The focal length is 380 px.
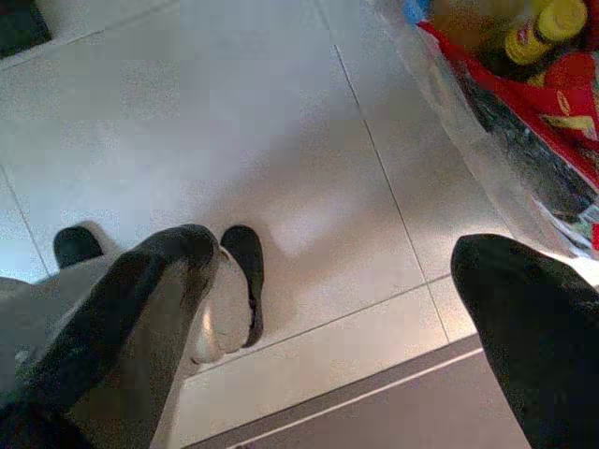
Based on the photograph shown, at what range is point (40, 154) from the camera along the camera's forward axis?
0.626 m

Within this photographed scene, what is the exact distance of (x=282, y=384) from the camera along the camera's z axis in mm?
669

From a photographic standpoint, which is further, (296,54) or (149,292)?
(296,54)

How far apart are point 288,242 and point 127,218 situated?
27.4 cm

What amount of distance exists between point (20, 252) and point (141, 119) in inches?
12.07

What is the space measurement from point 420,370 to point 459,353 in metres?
0.075

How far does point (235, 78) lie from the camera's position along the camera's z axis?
62.1cm

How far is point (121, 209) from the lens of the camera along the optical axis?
2.087 feet

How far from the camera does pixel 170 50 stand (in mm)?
616

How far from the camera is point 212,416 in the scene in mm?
670

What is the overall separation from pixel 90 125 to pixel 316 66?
384mm

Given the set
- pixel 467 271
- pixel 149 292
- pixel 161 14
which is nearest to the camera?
pixel 149 292

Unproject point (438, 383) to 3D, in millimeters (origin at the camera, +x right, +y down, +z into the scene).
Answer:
(247, 293, 673)

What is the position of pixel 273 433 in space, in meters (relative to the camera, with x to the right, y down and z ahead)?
(-0.046, 0.381, 0.674)

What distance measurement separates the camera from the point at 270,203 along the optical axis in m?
0.639

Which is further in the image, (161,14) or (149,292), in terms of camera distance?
(161,14)

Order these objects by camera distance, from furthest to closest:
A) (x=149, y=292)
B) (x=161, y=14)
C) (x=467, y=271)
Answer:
(x=161, y=14) → (x=467, y=271) → (x=149, y=292)

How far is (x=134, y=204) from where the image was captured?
25.03 inches

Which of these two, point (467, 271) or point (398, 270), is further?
point (398, 270)

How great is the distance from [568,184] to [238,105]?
1.588 ft

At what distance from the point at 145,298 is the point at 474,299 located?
74mm

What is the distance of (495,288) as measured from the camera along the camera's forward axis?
0.082 m

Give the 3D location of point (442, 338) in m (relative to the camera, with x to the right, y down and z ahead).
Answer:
(0.252, 0.210, 0.669)
